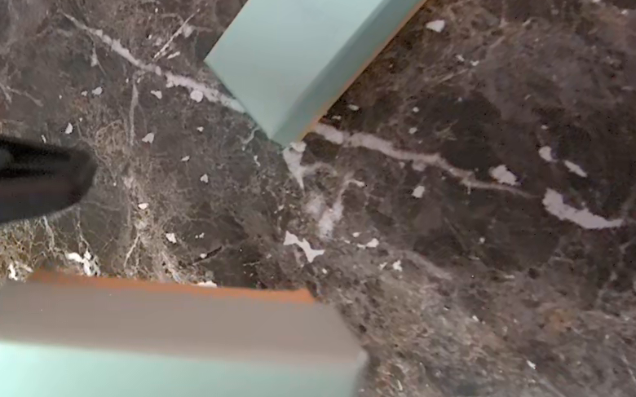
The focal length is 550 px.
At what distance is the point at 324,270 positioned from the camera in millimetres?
242

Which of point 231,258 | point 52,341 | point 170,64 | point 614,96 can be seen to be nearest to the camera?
point 52,341

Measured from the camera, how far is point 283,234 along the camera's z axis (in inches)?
9.93

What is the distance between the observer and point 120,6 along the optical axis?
0.31 m

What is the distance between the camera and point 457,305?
22.1cm

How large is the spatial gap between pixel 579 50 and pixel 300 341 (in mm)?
175

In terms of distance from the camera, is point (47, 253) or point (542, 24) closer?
point (542, 24)

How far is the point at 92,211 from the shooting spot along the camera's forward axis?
0.995 feet

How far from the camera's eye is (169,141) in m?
0.28

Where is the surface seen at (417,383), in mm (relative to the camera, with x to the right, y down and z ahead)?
(33, 64, 223)

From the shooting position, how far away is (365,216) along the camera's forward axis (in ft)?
0.78

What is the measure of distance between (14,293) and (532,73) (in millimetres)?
195

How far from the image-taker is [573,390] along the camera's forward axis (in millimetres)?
205

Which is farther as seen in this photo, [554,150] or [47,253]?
[47,253]

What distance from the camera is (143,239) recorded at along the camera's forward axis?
0.28 m

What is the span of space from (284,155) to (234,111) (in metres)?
0.04

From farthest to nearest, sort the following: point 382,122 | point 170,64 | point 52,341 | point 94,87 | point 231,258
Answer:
1. point 94,87
2. point 170,64
3. point 231,258
4. point 382,122
5. point 52,341

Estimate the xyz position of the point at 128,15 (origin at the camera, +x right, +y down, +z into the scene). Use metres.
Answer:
(-0.110, -0.102, 0.310)

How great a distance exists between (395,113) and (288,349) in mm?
175

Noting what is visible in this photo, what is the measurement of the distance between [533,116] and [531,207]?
2.9 centimetres

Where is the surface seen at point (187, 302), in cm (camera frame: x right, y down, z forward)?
(-2.0, 1.5, 8.3)

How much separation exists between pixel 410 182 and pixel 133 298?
166 mm

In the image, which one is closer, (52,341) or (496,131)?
(52,341)
